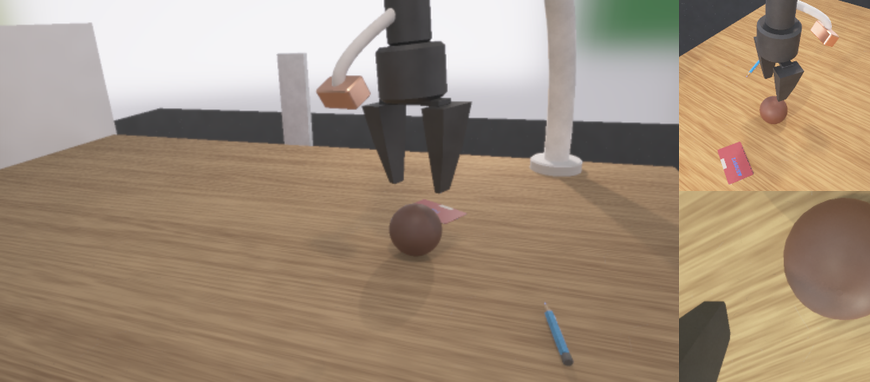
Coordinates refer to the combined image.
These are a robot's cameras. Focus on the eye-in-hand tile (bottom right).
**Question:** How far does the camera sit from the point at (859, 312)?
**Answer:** ~17.6 centimetres

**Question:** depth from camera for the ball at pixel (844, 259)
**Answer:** ~16.0 centimetres

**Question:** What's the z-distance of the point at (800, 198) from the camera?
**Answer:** ~21.4 centimetres

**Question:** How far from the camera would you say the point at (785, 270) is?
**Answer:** ~18.9 centimetres

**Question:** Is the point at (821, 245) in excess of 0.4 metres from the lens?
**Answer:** No

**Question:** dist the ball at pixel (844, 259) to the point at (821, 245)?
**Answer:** ~1.2 centimetres

